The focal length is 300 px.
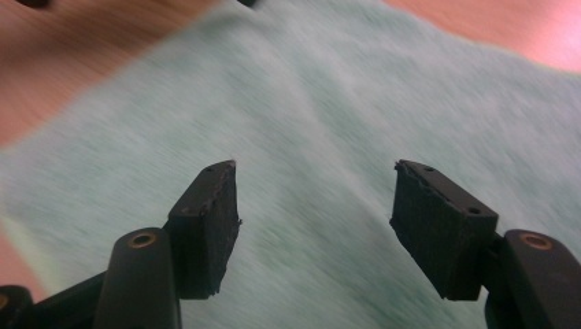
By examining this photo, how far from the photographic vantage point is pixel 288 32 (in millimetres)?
198

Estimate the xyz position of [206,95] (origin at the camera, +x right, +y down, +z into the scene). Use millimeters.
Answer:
(-47, -39, 167)

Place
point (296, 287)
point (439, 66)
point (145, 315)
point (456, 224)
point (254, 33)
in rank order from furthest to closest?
1. point (254, 33)
2. point (439, 66)
3. point (296, 287)
4. point (456, 224)
5. point (145, 315)

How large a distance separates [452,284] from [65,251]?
0.457 ft

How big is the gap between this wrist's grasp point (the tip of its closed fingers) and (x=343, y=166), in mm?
30

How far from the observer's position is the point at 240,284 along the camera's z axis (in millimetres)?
110

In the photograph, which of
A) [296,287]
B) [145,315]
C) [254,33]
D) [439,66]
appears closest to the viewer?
[145,315]

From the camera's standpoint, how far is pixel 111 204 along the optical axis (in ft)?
0.429

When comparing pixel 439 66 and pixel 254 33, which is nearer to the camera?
pixel 439 66

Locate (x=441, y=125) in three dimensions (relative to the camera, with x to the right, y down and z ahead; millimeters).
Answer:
(76, -19, 149)

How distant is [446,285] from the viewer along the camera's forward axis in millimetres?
72

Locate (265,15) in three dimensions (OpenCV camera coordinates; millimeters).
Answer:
(-18, -105, 210)

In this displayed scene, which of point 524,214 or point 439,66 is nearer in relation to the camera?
point 524,214

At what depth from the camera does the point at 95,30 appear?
0.208 metres

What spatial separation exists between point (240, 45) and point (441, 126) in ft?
0.425

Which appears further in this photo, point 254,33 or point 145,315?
point 254,33

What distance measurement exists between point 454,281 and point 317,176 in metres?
0.074

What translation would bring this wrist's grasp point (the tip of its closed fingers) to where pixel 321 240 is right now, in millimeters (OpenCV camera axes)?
(4, 24, 6)

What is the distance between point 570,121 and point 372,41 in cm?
11.2

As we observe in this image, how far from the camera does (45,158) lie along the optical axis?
14.7cm

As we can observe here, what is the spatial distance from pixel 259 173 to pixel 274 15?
0.131 metres

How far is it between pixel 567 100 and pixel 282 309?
17.8 cm

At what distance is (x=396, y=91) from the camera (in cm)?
16.4

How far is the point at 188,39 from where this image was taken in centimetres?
19.8

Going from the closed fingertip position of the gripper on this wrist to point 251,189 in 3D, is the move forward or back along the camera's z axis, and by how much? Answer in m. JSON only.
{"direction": "forward", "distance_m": 0.020}

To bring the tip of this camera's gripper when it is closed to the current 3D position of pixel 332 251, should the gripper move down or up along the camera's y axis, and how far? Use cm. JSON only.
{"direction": "down", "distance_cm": 2.8}

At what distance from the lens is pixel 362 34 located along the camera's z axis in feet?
0.634
